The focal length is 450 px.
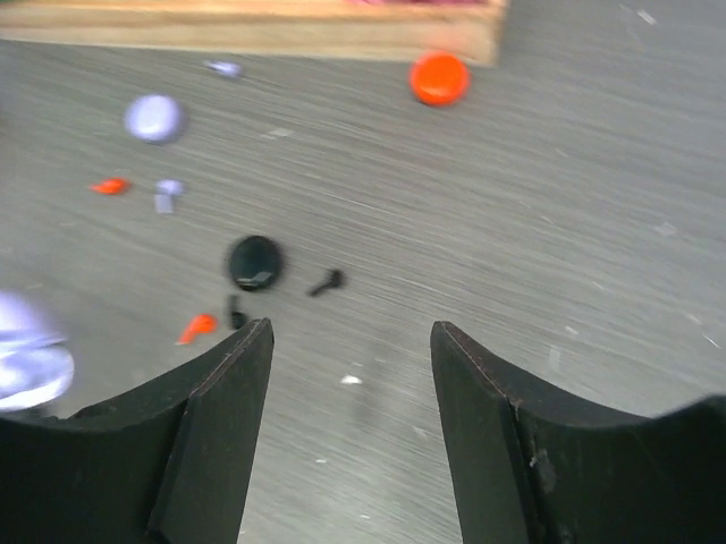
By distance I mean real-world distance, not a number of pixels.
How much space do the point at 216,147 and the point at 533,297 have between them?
0.32 metres

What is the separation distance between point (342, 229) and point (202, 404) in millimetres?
306

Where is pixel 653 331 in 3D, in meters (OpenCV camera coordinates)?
(0.218, 0.040, 0.324)

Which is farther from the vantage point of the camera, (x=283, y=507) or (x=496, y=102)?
(x=496, y=102)

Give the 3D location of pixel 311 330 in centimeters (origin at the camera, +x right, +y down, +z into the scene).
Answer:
(-3.7, 4.3, 36.2)

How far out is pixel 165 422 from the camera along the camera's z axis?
0.07m

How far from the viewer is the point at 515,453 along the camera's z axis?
7.1 centimetres

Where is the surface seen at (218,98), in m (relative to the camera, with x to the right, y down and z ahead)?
(-0.139, -0.180, 0.445)

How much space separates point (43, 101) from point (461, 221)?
1.522 ft

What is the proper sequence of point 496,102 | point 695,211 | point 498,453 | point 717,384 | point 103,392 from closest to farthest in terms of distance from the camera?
point 498,453 → point 717,384 → point 695,211 → point 103,392 → point 496,102

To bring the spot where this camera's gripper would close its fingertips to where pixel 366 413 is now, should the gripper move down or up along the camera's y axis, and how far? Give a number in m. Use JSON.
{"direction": "down", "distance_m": 0.085}

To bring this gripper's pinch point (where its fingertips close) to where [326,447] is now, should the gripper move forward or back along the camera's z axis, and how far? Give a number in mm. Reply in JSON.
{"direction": "forward", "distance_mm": 184}

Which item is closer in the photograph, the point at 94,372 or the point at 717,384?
the point at 717,384

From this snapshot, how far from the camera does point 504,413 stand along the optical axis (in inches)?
3.00

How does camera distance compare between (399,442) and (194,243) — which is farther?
(194,243)

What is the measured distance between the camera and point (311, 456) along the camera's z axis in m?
0.33

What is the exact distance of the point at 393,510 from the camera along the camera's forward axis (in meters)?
0.31

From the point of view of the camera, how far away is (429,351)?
13.51 inches

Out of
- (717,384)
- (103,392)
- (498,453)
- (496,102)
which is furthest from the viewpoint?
(496,102)

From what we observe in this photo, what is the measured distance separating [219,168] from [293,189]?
7.9 centimetres

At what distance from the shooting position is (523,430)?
0.223ft

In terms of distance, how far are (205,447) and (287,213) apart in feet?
1.06

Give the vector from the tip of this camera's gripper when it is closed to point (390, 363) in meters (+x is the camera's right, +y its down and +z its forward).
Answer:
(0.028, 0.049, 0.196)

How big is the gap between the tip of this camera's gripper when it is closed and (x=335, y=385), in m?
0.21

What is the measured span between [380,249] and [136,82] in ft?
1.07

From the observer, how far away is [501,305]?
346 mm

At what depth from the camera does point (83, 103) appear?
0.47 m
